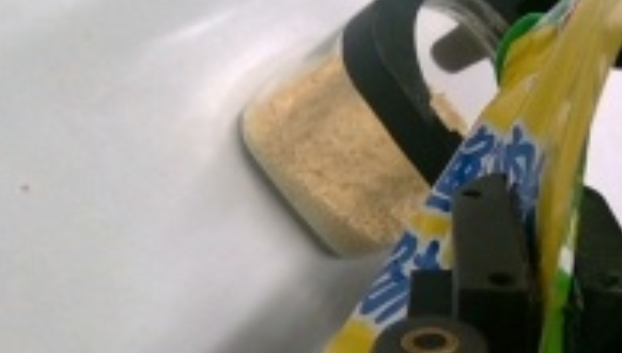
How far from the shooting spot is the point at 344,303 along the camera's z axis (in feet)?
0.857

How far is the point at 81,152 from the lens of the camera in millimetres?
228

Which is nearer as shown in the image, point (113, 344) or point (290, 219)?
point (113, 344)

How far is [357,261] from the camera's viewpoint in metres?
0.271

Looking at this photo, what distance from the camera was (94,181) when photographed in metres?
0.227

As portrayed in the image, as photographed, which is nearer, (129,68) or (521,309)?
(521,309)

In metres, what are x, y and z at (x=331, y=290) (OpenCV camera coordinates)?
(0.008, 0.042, 0.260)

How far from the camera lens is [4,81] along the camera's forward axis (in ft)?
0.733

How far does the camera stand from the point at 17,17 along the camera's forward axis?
232 millimetres

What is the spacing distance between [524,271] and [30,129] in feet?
0.581

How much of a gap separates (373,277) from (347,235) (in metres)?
0.032

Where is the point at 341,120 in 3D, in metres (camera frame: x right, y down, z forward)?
(0.010, -0.017, 0.222)

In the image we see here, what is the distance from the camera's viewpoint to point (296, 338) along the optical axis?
0.808 feet

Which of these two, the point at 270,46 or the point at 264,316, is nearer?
the point at 264,316

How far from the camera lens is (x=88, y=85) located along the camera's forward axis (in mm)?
237

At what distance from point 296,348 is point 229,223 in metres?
0.049

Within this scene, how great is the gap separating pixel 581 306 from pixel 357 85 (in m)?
0.133

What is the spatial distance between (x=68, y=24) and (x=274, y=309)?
0.112 meters

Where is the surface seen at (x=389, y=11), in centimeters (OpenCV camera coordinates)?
(2.3, -4.7, 20.2)

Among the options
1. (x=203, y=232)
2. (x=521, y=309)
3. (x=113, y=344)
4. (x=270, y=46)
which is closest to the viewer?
(x=521, y=309)

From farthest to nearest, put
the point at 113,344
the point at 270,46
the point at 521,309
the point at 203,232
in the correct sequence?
the point at 270,46
the point at 203,232
the point at 113,344
the point at 521,309

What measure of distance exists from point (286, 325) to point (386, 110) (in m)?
0.089

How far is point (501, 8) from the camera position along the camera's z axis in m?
0.236
